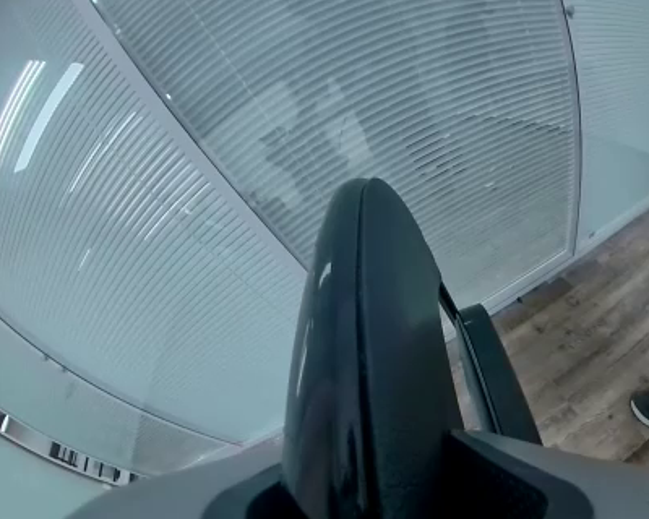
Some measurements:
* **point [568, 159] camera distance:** 65.4cm.
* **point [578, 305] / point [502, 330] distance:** 43.1cm.
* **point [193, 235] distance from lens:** 69.1cm.
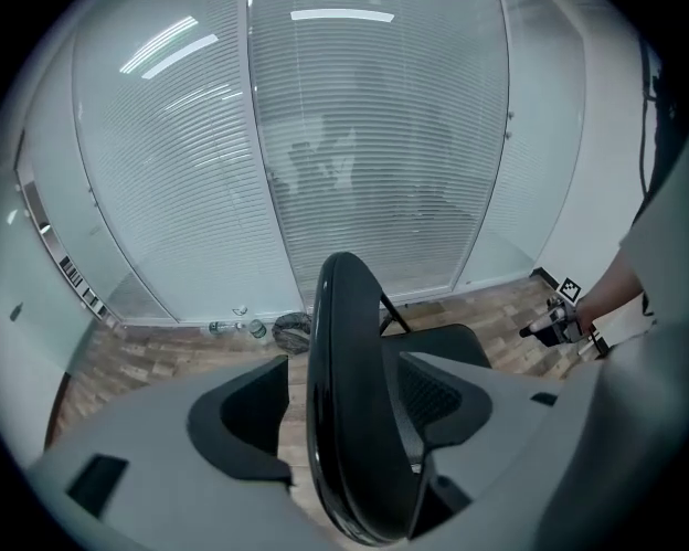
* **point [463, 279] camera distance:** 116.5cm.
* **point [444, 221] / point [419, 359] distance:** 93.4cm.
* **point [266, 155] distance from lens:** 50.9cm.
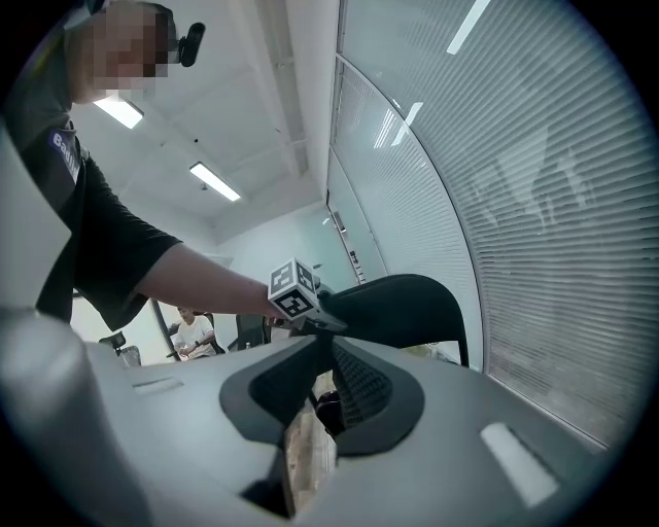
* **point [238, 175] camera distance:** 274.3cm.
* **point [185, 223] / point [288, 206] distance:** 245.6cm.
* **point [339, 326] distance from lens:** 35.0cm.
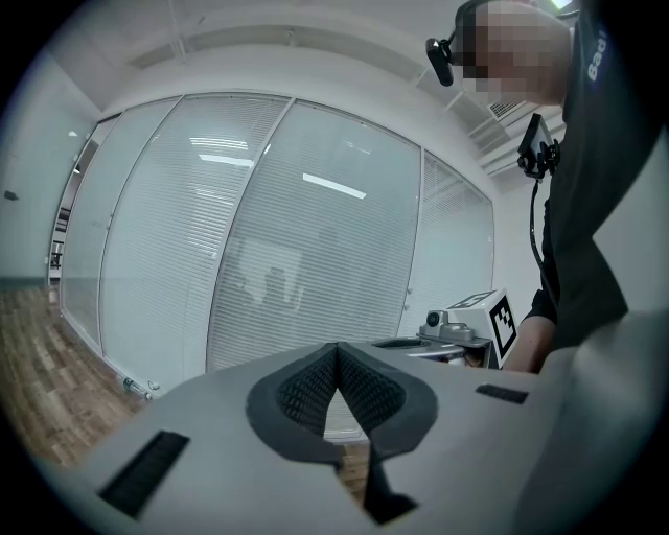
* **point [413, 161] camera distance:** 109.9cm.
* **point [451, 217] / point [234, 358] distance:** 190.8cm.
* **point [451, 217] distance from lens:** 117.8cm.
